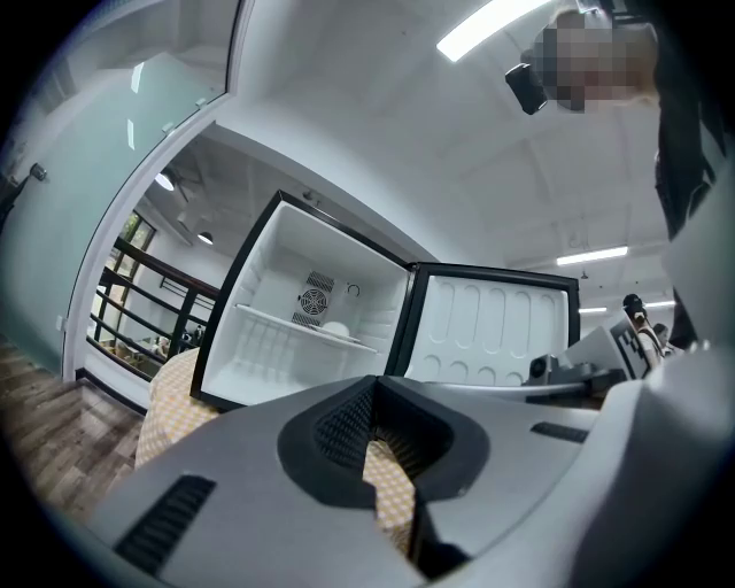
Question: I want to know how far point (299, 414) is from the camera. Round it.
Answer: 6 centimeters

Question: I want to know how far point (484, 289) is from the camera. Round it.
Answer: 36 centimeters

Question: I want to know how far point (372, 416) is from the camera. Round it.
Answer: 10 centimeters

